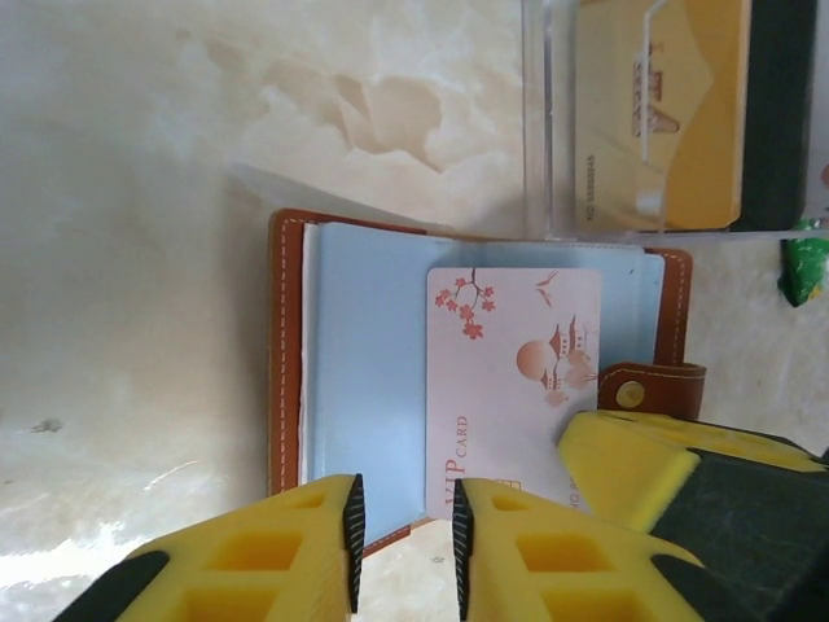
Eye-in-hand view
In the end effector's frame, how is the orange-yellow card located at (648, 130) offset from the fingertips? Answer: right by 8.9 cm / up by 5.1 cm / forward by 13.3 cm
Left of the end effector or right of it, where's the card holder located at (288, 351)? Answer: left
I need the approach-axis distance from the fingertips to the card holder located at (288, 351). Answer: 4.6 cm
